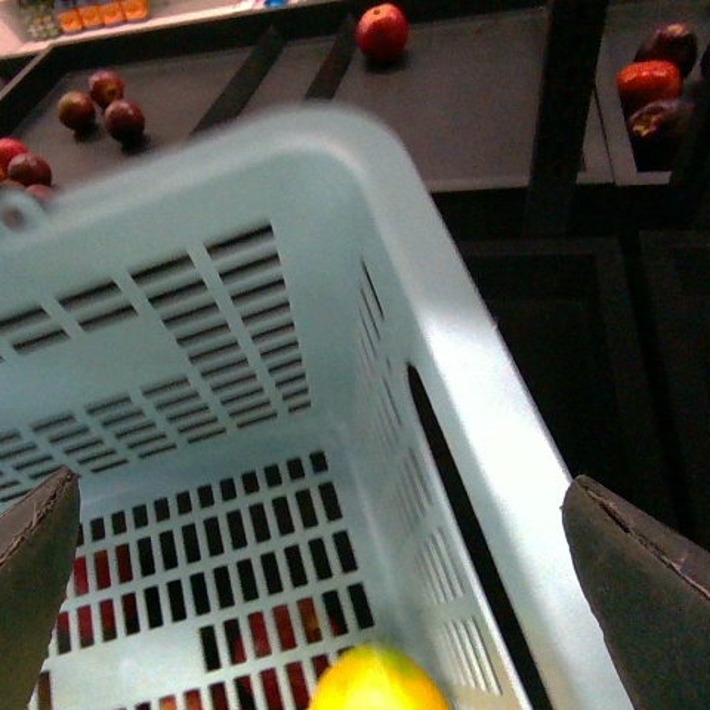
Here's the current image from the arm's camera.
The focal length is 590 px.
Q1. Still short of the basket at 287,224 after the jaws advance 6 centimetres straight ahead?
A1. yes

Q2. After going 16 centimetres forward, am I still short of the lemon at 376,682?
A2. no

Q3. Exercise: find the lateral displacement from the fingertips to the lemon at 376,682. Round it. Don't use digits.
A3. four centimetres to the right

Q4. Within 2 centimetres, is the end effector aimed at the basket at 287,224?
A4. yes

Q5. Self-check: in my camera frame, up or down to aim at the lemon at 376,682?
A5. down

